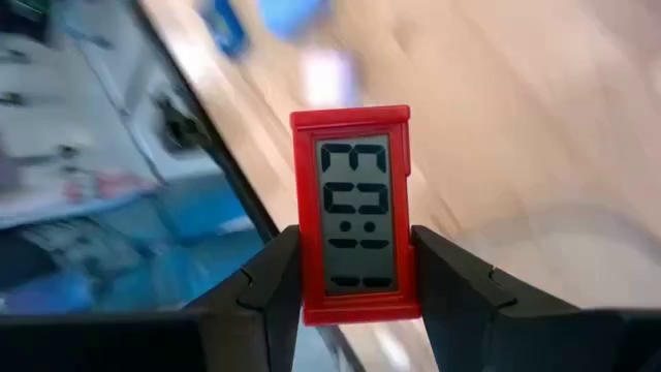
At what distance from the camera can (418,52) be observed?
9.97 inches

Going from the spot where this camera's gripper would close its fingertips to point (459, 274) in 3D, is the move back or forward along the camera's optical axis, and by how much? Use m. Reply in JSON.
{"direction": "back", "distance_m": 0.038}

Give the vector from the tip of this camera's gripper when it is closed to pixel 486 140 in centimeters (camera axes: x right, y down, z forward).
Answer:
(10.3, -5.0, 13.0)

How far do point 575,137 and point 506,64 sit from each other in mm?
64

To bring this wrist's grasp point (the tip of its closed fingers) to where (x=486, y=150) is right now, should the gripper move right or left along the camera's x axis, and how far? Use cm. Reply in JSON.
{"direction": "right", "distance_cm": 10.3}

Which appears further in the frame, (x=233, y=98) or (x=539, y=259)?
(x=233, y=98)

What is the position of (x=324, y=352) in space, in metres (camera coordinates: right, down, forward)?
(-0.005, 0.197, 0.388)

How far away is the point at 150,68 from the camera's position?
1.527ft

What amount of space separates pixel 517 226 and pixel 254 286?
23.0 centimetres

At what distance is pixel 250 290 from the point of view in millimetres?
65

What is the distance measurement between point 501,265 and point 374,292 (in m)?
0.200

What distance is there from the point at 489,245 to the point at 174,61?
0.430m

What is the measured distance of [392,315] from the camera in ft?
0.306

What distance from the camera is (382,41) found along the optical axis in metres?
0.267

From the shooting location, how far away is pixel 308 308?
94mm

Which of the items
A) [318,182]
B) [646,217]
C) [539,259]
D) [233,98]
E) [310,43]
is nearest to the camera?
[318,182]

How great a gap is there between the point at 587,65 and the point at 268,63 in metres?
0.267

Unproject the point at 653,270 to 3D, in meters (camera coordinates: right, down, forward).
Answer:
(0.196, 0.052, 0.201)

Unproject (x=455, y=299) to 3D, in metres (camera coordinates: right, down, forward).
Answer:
(0.028, 0.025, 0.073)

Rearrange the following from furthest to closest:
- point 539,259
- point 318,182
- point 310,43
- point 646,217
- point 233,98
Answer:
point 233,98 → point 310,43 → point 539,259 → point 646,217 → point 318,182

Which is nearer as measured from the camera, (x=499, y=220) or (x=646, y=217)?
(x=646, y=217)

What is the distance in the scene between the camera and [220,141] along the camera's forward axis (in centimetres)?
41.6

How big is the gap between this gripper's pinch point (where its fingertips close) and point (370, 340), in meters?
0.283

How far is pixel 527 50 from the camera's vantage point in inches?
8.39

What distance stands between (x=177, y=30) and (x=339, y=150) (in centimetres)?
42.3

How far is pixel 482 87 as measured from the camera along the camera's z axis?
0.233 m
